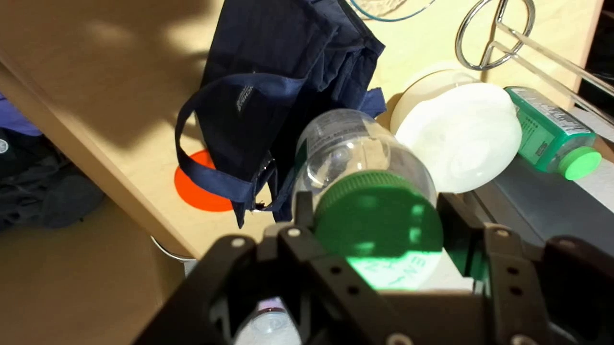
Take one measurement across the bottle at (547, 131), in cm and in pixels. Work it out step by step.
Physical size ≈ 10.6 cm
Edge pixels: (527, 160), (564, 109)
Size in the image = √((564 - 527)² + (160 - 109)²) = 63 px
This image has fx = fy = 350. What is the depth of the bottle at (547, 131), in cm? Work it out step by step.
Depth = focal length × physical size / size in the image = 350 × 10.6 / 63 = 58.9 cm
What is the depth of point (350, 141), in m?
0.184
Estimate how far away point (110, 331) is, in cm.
74.5
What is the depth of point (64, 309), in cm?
78.5
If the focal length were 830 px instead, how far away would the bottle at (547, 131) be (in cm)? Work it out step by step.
Depth = focal length × physical size / size in the image = 830 × 10.6 / 63 = 139.7 cm
